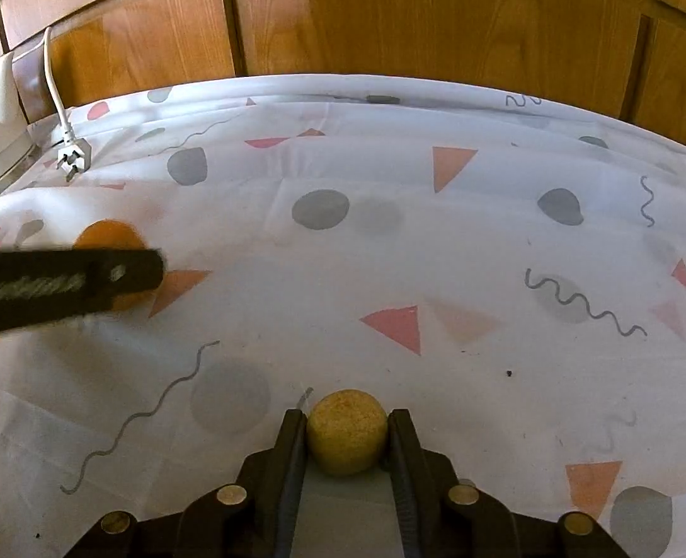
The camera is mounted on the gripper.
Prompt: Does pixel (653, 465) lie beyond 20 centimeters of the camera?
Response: No

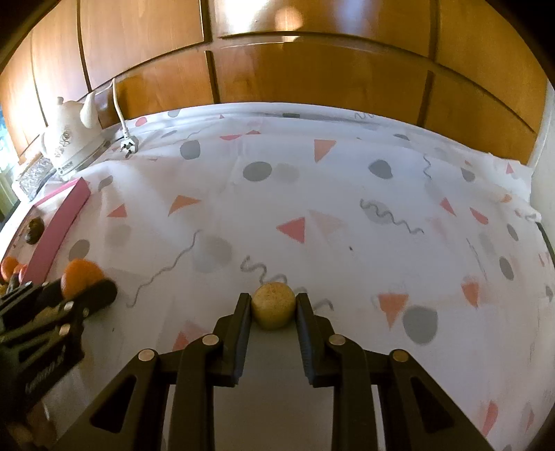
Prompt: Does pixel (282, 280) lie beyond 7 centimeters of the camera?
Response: Yes

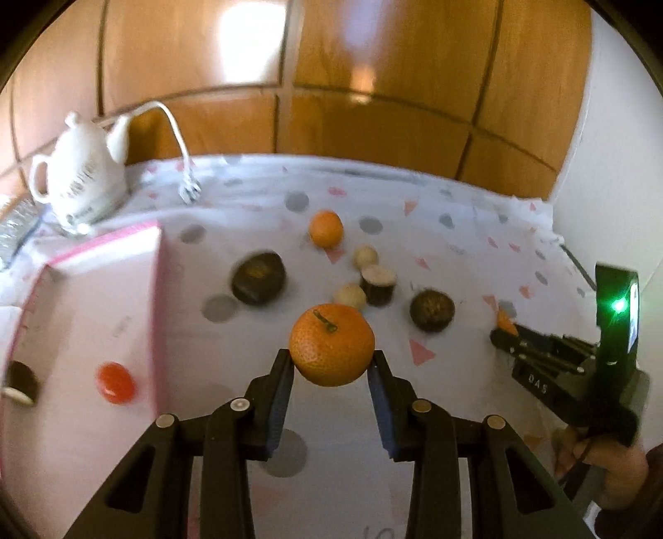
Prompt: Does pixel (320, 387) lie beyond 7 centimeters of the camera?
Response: Yes

